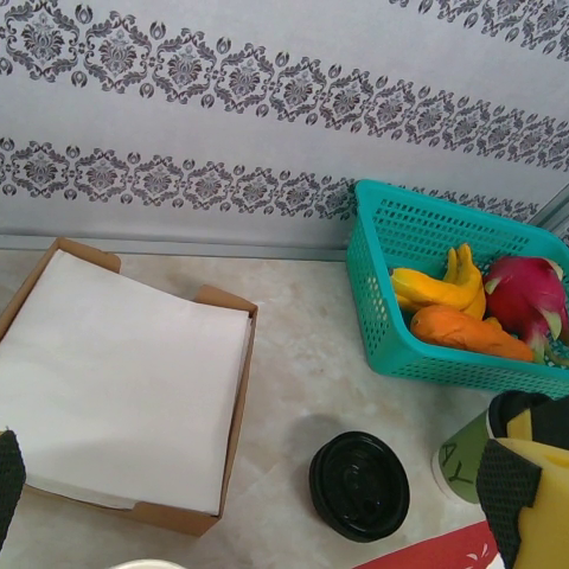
Question: If a perception system reported the black lid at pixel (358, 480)'s side relative to the gripper in the camera view with left and right swapped by a bug, which side would it report, left or right?
Answer: left

Question: Relative to the gripper, which way, left or right in the camera view, is the black lid's sideways misalignment?
Answer: right

